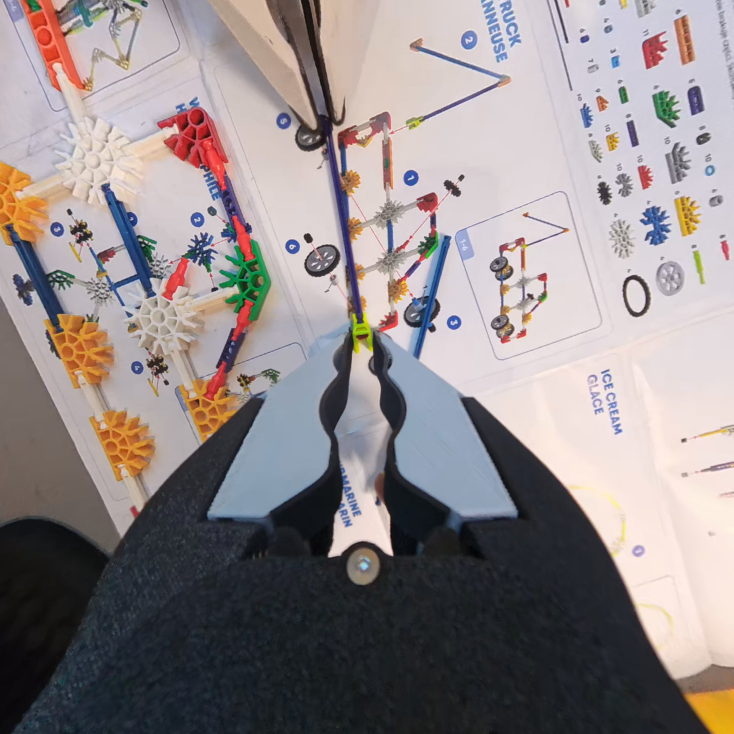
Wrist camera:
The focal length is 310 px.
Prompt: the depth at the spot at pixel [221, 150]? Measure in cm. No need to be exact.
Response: 14

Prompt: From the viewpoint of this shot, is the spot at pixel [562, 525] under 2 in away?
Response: No.

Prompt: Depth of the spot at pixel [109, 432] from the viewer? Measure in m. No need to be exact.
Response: 0.17

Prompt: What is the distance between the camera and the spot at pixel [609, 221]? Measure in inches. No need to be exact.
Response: 6

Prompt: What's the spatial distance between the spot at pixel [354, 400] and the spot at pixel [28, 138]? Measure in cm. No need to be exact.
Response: 20

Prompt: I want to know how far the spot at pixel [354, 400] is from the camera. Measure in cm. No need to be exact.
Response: 16

